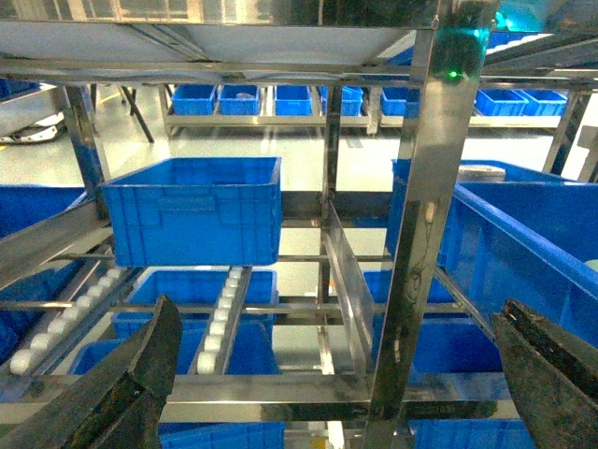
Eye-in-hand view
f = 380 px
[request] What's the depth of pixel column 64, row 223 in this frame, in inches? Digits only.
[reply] 36.8
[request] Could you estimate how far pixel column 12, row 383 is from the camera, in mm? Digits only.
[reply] 445
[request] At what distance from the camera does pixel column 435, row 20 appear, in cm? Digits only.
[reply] 23.3
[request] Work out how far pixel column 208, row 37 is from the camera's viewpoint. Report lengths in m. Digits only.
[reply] 0.318
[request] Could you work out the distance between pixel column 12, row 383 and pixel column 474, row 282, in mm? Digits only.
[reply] 640
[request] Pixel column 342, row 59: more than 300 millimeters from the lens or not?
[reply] yes
